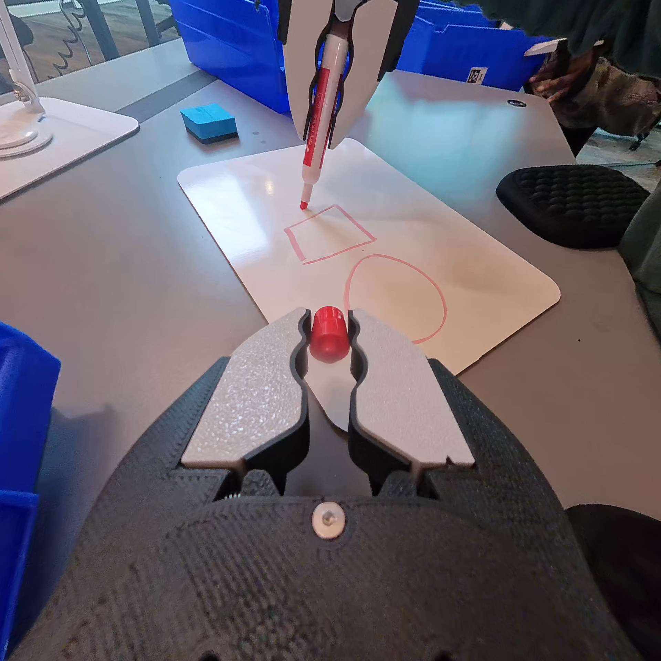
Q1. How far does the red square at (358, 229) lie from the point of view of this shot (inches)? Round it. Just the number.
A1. 10

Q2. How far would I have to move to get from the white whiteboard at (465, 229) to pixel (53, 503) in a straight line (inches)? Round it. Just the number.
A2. 14

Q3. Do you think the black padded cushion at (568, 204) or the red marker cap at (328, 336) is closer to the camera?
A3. red marker cap

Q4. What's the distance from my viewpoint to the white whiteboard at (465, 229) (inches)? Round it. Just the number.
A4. 11

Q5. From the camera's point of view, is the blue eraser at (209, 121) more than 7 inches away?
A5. yes

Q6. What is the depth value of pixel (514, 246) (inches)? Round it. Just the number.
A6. 11

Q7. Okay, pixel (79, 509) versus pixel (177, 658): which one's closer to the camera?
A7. pixel (177, 658)

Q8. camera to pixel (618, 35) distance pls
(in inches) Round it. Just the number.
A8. 11

